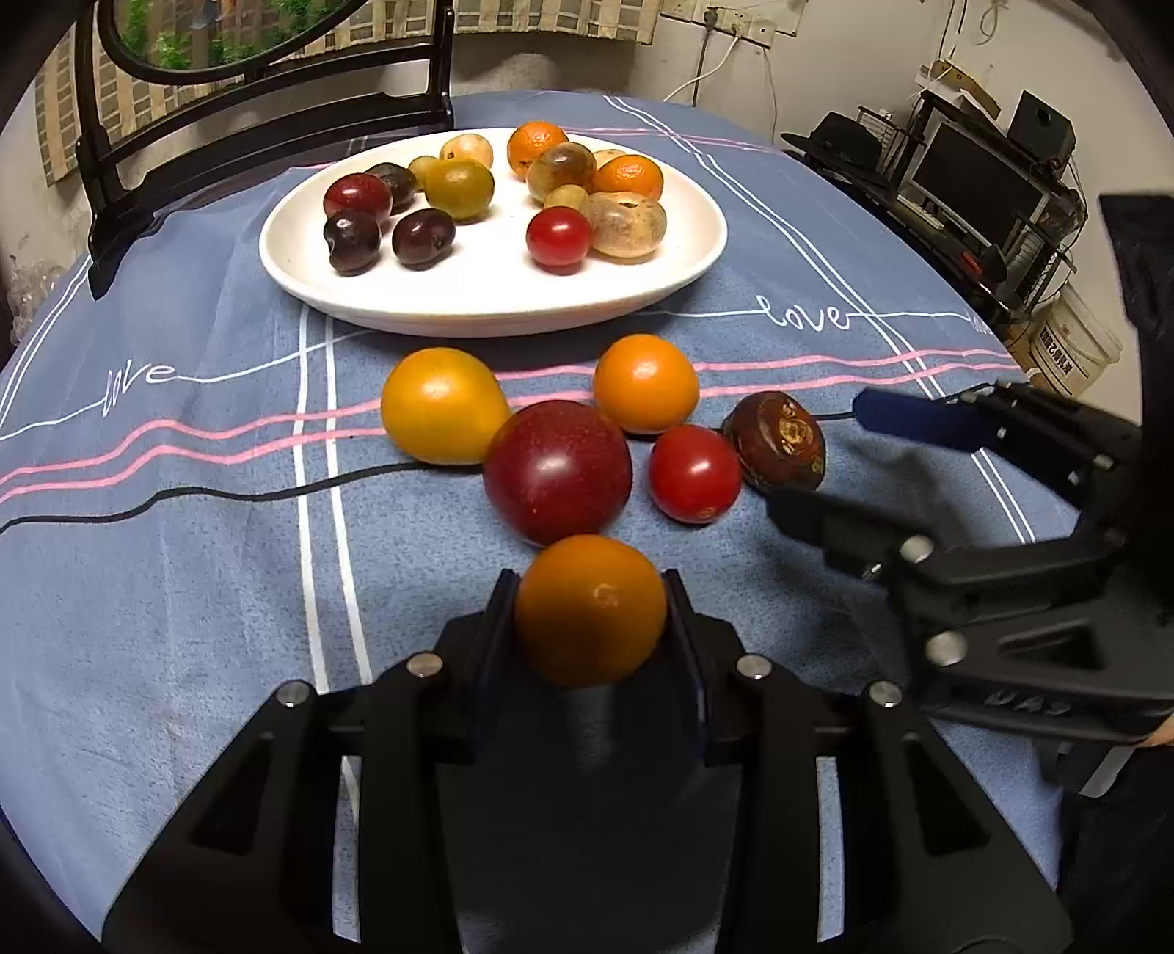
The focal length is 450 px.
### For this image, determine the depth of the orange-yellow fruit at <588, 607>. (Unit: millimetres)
Depth: 94 mm.

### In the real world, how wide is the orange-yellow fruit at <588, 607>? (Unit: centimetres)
Around 3.5 cm, I'd say.

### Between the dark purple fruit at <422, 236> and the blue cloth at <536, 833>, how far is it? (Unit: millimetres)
Straight line: 232 mm.

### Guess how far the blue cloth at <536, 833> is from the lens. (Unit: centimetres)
The depth is 8.8 cm.

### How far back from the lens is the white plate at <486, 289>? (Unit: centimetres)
About 19.3 cm from the camera.

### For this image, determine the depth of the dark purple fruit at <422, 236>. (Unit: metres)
Somewhere near 0.181 m.

